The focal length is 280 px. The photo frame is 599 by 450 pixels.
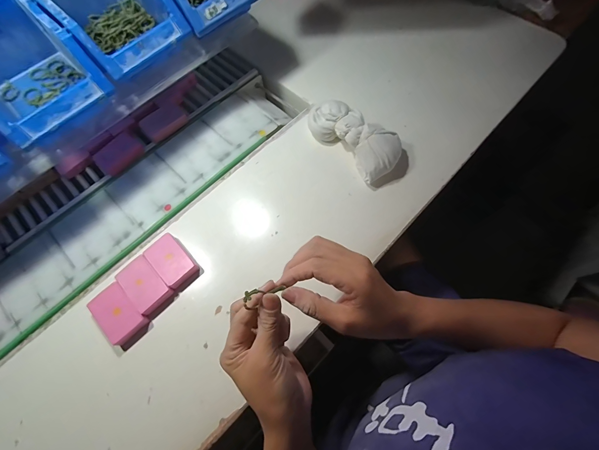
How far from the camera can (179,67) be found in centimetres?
40.6

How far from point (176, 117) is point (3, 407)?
0.453 meters

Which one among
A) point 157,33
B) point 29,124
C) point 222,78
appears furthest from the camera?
point 222,78

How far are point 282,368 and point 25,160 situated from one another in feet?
1.278

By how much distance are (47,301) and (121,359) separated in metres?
0.133

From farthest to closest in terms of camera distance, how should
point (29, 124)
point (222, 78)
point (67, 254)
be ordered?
1. point (222, 78)
2. point (67, 254)
3. point (29, 124)

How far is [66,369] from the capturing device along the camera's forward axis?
35.0cm

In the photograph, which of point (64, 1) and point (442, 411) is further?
point (64, 1)

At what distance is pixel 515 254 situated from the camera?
36.78 inches

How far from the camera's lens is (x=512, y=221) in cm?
93.2

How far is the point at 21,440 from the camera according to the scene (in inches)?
12.84

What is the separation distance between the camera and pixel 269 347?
0.249 m

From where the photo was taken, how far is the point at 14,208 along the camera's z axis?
17.60 inches

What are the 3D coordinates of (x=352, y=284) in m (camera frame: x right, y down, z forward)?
(0.046, 0.051, 0.246)

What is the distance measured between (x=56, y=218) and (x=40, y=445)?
0.958 feet

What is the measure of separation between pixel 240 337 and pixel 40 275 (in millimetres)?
332

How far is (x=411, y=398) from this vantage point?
0.852ft

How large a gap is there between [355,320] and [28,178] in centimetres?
41.5

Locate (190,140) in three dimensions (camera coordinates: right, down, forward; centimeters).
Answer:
(-18.2, -14.0, 47.5)

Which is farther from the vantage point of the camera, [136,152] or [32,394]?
[136,152]

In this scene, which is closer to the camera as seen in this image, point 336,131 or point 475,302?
point 475,302

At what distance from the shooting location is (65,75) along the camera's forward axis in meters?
0.391

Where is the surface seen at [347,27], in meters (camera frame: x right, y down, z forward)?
(0.099, -0.406, 0.583)
